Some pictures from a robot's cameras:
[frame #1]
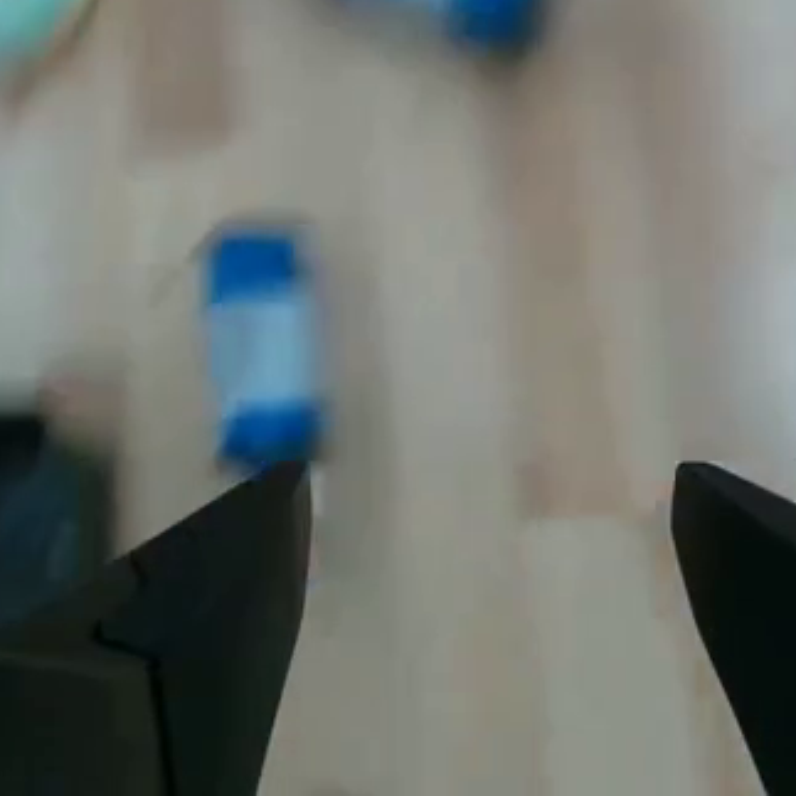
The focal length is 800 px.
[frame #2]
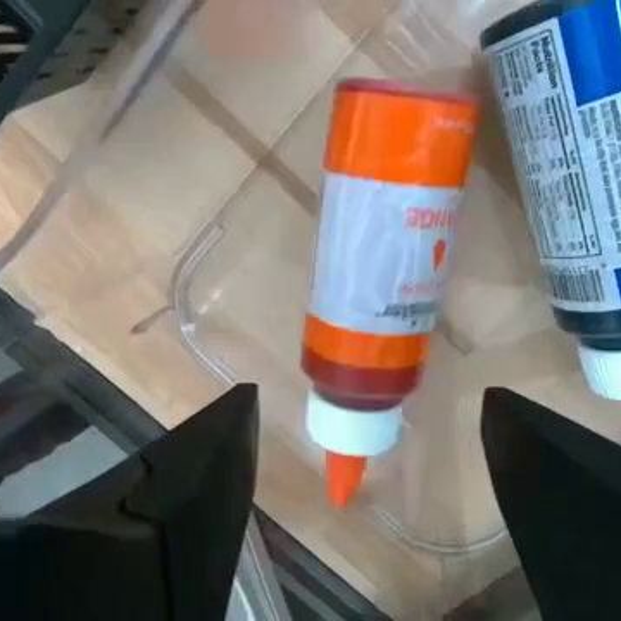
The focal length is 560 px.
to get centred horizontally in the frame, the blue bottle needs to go left.
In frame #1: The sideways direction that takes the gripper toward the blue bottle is left.
